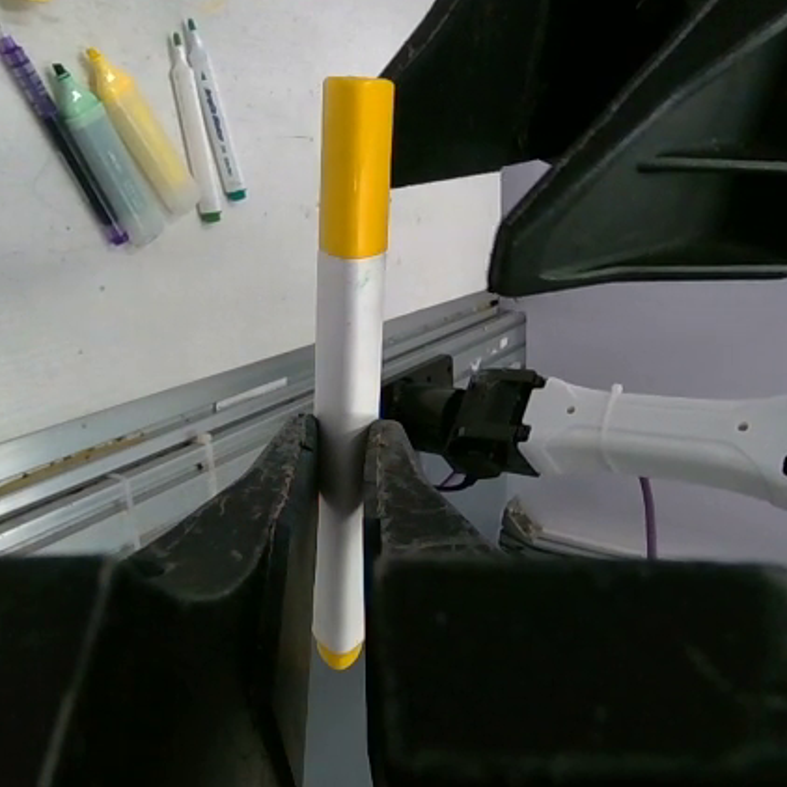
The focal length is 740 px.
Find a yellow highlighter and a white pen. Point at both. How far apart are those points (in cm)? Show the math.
Yellow highlighter: at (161, 163), depth: about 42.0 cm
White pen: at (191, 116), depth: about 44.1 cm
Difference in the image plane: about 3.6 cm
Depth difference = 44.1 - 42.0 = 2.1 cm
Straight-line distance = sqrt(difference in the image plane^2 + depth difference^2) = sqrt(3.6^2 + 2.1^2) = 4.2 cm
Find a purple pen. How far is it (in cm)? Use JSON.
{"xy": [12, 55], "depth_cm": 35.0}
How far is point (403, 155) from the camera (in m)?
0.170
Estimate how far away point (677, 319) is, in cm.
80.6
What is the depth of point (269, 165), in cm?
51.3
